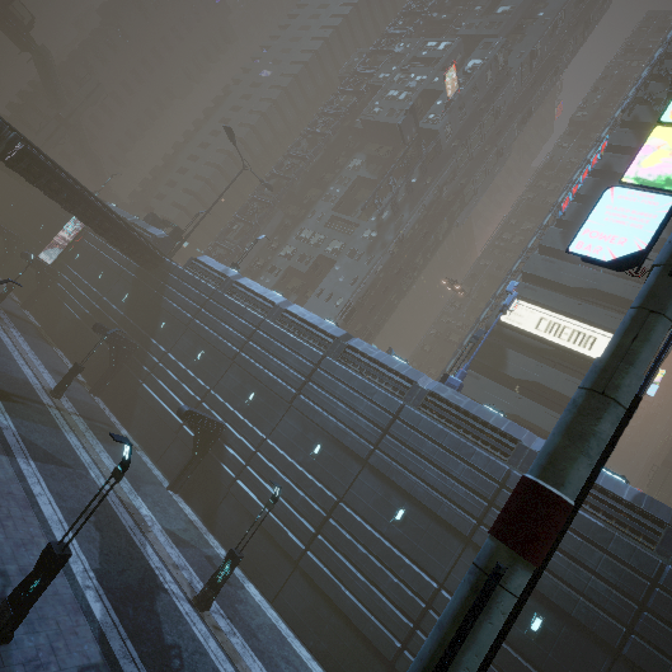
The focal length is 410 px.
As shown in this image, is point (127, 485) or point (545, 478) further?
point (127, 485)

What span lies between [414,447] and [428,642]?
46.9ft

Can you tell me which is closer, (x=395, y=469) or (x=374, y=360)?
(x=395, y=469)

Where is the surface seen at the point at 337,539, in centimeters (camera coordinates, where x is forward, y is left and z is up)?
(1952, -8, -996)

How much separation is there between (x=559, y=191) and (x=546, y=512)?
7629cm

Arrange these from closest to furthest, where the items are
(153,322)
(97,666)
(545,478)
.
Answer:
(545,478) → (97,666) → (153,322)

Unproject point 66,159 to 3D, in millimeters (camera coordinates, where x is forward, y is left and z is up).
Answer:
(77724, 49838, 32588)

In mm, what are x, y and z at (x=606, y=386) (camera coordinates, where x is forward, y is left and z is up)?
(6537, -4436, -839)

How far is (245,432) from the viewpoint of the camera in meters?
24.5

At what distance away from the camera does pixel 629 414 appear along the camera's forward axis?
710cm

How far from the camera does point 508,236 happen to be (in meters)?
69.1

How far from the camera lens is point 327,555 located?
19.3 m

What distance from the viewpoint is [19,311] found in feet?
130

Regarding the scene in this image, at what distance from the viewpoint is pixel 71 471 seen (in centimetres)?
1921

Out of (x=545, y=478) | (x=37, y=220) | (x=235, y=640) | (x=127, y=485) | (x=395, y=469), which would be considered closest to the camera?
(x=545, y=478)

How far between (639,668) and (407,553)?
348 inches

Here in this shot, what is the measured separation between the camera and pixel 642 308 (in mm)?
6931

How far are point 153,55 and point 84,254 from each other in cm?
6173

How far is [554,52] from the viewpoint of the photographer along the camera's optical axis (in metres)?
57.8

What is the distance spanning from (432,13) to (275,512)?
73.1 meters

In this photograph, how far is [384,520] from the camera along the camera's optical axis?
19.2 m

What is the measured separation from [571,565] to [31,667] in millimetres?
17671

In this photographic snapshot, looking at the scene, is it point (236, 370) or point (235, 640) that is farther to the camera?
point (236, 370)
